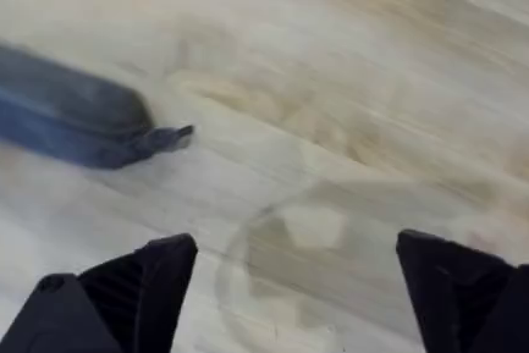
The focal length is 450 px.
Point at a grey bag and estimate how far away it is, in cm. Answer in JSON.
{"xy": [7, 93], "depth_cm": 32.3}
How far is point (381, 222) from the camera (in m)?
0.425
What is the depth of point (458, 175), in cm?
42.5
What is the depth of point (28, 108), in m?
0.325
